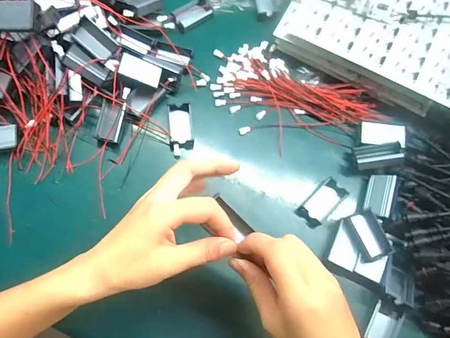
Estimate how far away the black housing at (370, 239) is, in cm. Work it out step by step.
Opposite edges: (355, 213), (380, 258)
Physical size ~ 5.6 cm
Apparent size = sqrt((380 - 355)**2 + (258 - 213)**2) = 51 px
Focal length ~ 360 px
Depth = focal length * physical size / apparent size = 360 * 5.6 / 51 = 39.5 cm
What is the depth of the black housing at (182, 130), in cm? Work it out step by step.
Opposite edges: (174, 104), (179, 156)
Physical size ~ 6.4 cm
Apparent size = sqrt((179 - 174)**2 + (156 - 104)**2) = 52 px
Depth = focal length * physical size / apparent size = 360 * 6.4 / 52 = 44.3 cm
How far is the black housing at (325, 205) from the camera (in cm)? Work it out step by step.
Opposite edges: (341, 187), (307, 224)
Physical size ~ 5.8 cm
Apparent size = sqrt((341 - 307)**2 + (224 - 187)**2) = 50 px
Depth = focal length * physical size / apparent size = 360 * 5.8 / 50 = 41.8 cm
